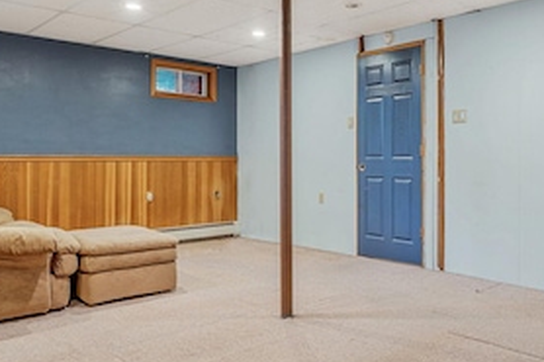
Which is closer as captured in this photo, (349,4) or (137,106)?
(349,4)

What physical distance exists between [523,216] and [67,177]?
15.6ft

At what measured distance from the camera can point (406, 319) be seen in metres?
3.28

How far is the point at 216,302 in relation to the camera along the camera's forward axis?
3884 millimetres

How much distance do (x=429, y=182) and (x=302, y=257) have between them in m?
1.66

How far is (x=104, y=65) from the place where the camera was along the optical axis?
6.28 metres

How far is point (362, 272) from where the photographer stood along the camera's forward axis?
4744 mm

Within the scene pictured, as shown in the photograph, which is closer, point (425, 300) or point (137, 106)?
point (425, 300)

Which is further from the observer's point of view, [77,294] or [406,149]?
[406,149]

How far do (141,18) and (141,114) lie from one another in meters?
1.76

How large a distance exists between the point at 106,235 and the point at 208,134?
316cm

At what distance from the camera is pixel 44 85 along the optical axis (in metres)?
5.93

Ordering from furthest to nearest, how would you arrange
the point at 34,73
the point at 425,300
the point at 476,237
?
the point at 34,73 > the point at 476,237 > the point at 425,300

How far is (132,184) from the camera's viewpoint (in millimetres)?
6495

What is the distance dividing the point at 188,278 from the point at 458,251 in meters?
2.44

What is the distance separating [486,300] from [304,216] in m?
2.97

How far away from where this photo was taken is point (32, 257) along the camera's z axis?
355cm

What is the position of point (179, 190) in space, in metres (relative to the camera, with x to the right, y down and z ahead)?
(-1.13, 0.11, 6.87)

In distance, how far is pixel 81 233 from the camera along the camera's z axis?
14.1 ft

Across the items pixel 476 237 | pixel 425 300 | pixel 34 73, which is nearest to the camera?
pixel 425 300

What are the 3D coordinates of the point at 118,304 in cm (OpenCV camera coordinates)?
(-106, 87, 392)

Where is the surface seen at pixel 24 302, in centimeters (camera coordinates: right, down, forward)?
(-154, 76, 359)

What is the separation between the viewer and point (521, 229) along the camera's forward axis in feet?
13.3
